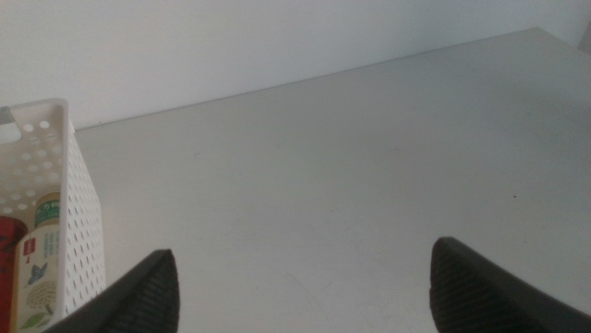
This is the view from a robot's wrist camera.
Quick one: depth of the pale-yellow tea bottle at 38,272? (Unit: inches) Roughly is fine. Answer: Roughly 15 in
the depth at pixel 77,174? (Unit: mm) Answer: Roughly 400 mm
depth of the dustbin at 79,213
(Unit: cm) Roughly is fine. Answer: Roughly 37 cm
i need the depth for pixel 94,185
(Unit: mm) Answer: Roughly 549 mm
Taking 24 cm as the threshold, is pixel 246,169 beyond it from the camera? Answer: Yes
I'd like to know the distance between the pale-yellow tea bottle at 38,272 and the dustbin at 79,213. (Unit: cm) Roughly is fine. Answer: Roughly 6 cm
